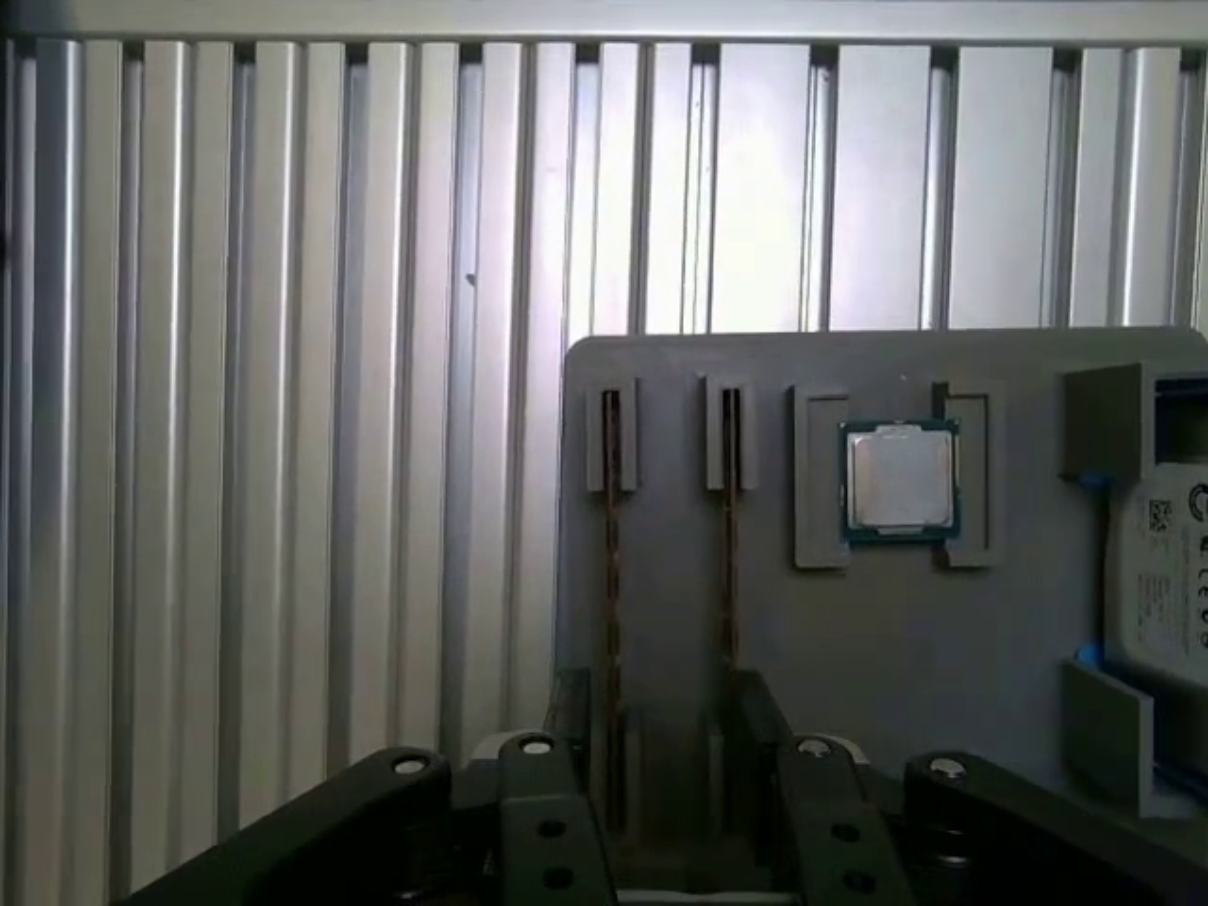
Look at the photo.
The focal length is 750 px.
Edge to edge, how wide is the processor chip, in cm? No need to be exact.

3 cm

how far away is the processor chip from the camera in this shot
(in cm) No need to be exact.

23 cm

Find the distance between the grey parts tray and the camera. (in cm) No need to be exact.

24 cm

